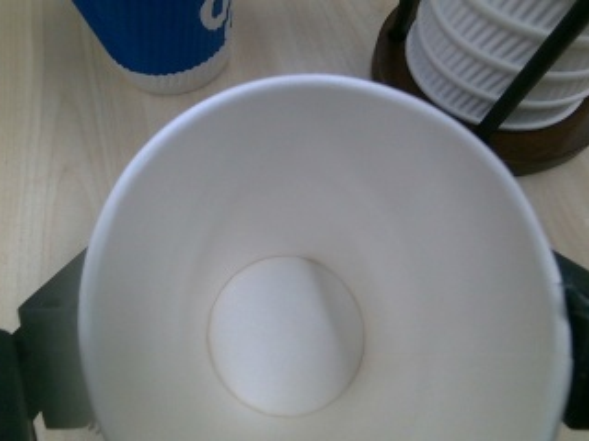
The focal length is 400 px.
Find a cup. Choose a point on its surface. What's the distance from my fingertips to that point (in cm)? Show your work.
Where the fingertips would meet: at (305, 242), depth ≈ 11.2 cm
Cup: at (326, 276), depth ≈ 14.2 cm
Ahead = object depth - fingertip depth = 14.2 - 11.2 = 3.0 cm
Right of the fingertips ≈ 1.0 cm
Down from the fingertips ≈ 1.4 cm
Distance = √(ahead² + right² + down²) = √(3.0² + 1.0² + 1.4²) = 3.5 cm
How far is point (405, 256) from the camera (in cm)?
9.6
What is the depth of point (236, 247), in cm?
12.1
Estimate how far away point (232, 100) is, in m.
0.07
